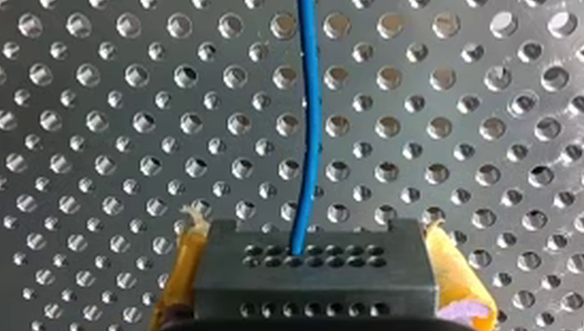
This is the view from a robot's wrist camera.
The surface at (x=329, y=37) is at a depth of 24 cm.
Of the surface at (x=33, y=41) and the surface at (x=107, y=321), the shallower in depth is the surface at (x=33, y=41).
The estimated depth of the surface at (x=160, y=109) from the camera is 26 cm.
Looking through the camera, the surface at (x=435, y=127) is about 25 cm away.
